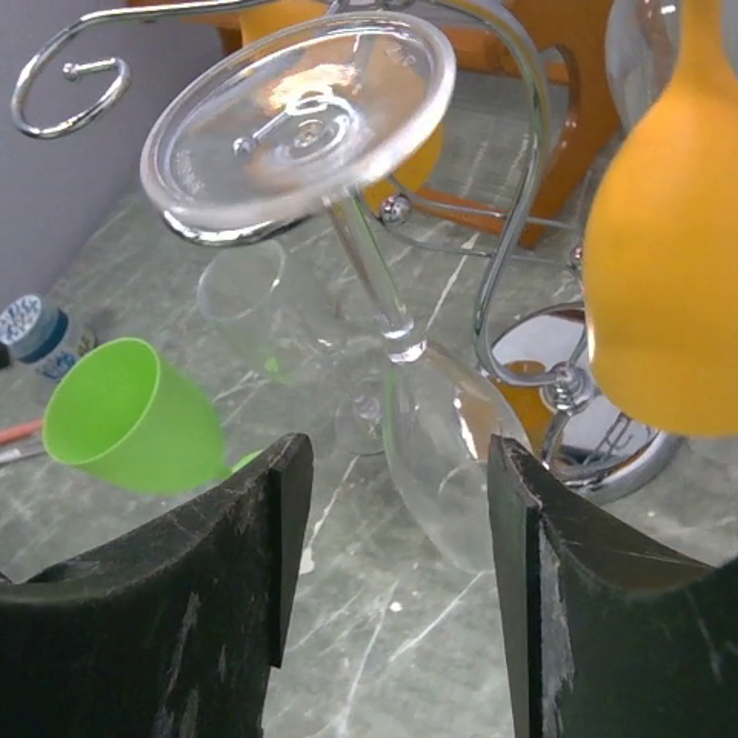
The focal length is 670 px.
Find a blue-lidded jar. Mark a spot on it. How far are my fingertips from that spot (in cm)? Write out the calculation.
Where the fingertips would meet: at (399, 450), depth ≈ 14.9 cm
Blue-lidded jar: at (48, 342), depth ≈ 64.9 cm
Ahead = object depth - fingertip depth = 64.9 - 14.9 = 50.0 cm
Right of the fingertips ≈ -36.3 cm
Down from the fingertips ≈ -4.2 cm
Total distance = √(ahead² + right² + down²) = √(50.0² + (-36.3)² + (-4.2)²) = 61.9 cm
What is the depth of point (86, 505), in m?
0.582
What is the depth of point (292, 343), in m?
0.396
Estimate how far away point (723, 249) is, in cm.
19.0
